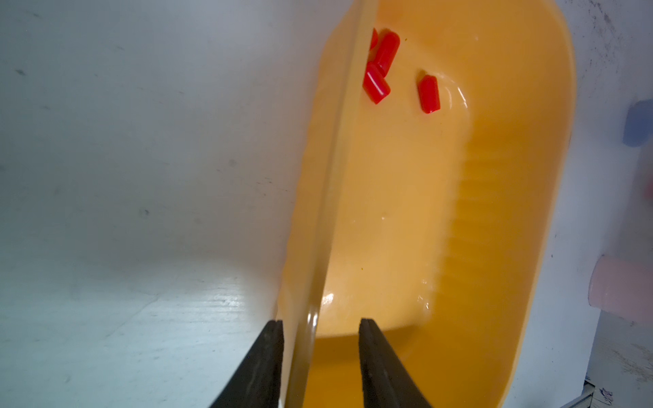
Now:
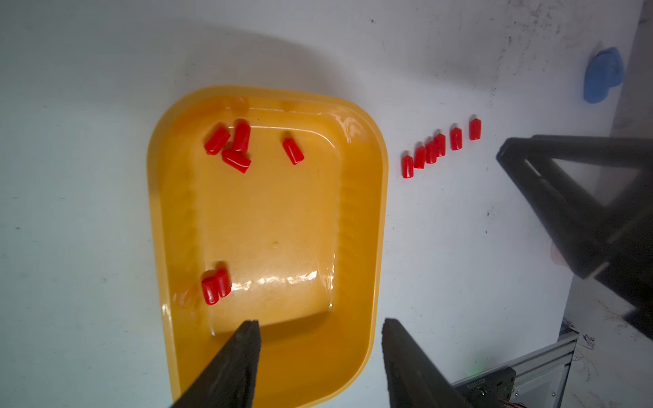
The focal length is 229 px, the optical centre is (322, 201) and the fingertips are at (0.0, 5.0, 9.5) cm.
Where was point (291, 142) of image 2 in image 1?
[433, 82]
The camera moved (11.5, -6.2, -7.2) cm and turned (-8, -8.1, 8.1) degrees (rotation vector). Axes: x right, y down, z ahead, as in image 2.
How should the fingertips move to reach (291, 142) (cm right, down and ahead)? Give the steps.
Same point in image 1: (433, 82)
Lens distortion: small
With the camera's turn undone = (433, 82) rotated by (8, 8.1, -8.1) degrees = (466, 5)
Disparity in x = 466 - 291 = 175 px
Pixels from centre = 466 - 322 = 144 px
Depth = (focal length × move right - pixels from centre × move ahead) / disparity = (229 × 11.5 - 144 × (-7.2)) / 175 = (2633.5 - (-1036.8)) / 175 = 3670.3 / 175 = 21.0 cm
Right of the camera ≈ -2.9 cm
Down from the camera ≈ -5.1 cm
Offset = (right, down, depth) - fingertips = (-2.9, -5.1, 21.0) - (0.0, 5.0, 9.5) = (-2.9, -10.1, 11.5) cm
Would closing now pinch that exact spot? no
